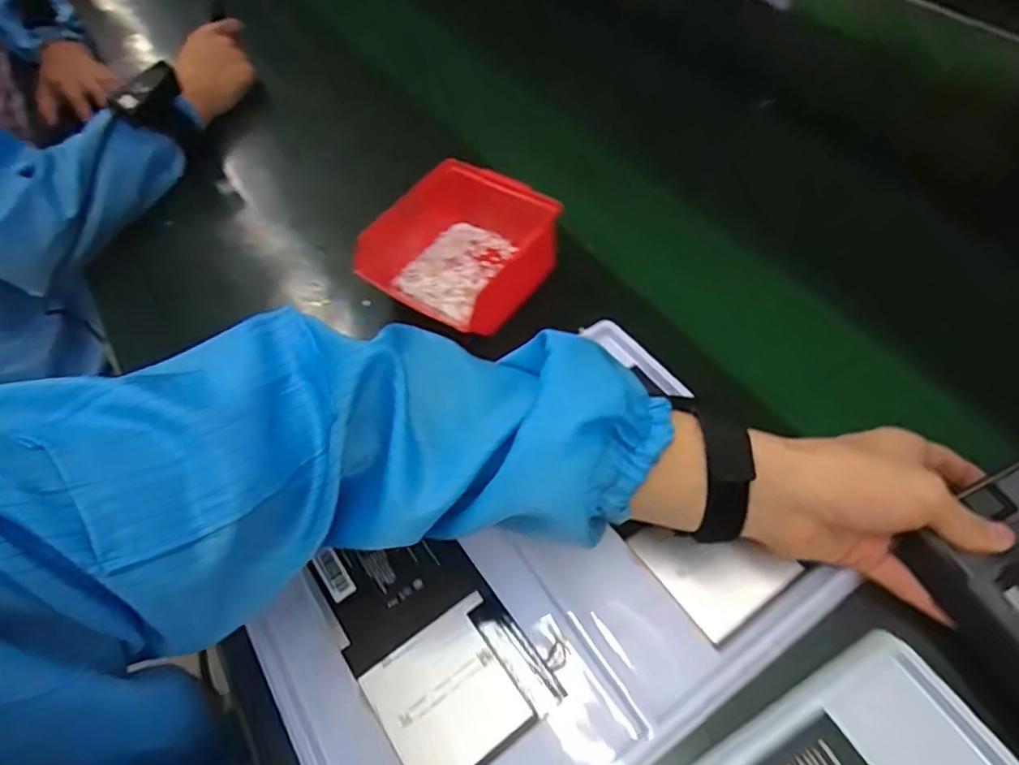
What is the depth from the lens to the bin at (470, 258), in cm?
51.5
